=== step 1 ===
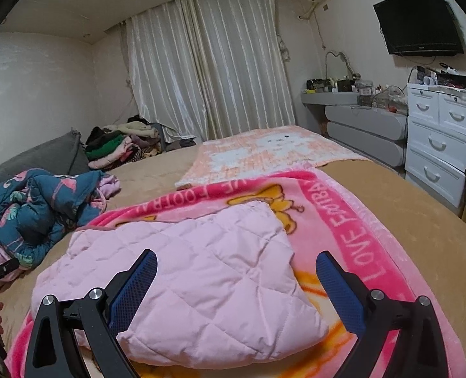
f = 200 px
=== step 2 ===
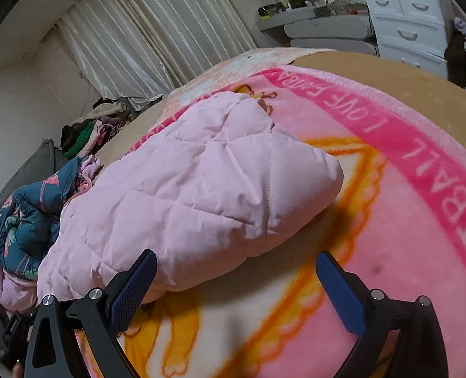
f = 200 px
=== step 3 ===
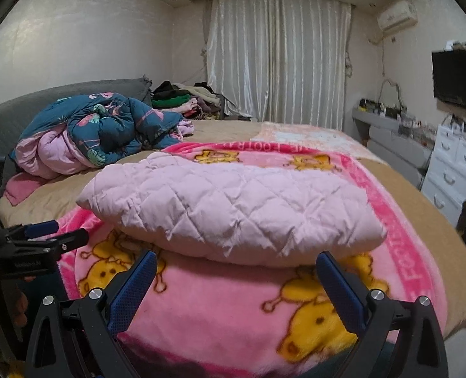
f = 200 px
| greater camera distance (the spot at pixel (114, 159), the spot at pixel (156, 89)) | spot at pixel (156, 89) |
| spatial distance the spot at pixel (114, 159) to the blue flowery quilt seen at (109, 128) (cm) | 17 |
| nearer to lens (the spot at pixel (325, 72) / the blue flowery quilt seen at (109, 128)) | blue flowery quilt seen at (109, 128) |
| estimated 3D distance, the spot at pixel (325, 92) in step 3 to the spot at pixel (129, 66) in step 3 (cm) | 269 |
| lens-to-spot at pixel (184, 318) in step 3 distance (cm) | 24 |
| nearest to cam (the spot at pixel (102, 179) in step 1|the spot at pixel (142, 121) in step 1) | spot at pixel (102, 179) in step 1 |
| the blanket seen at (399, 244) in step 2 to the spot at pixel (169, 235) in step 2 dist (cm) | 18 |
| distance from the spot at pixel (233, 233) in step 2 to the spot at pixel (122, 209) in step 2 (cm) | 11 |
